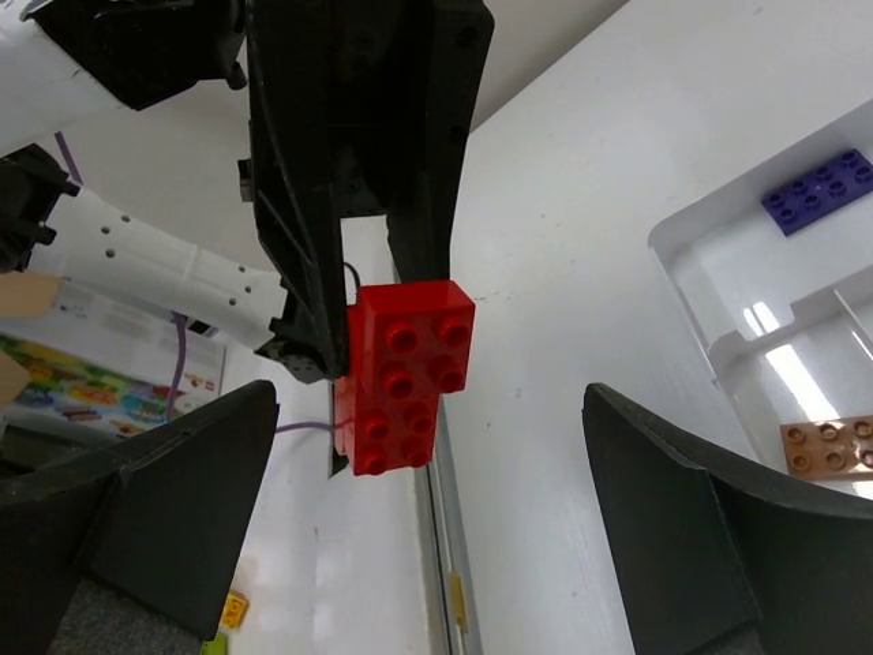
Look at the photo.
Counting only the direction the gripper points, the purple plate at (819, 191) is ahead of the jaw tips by 22.4 cm.
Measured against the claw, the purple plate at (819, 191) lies right.
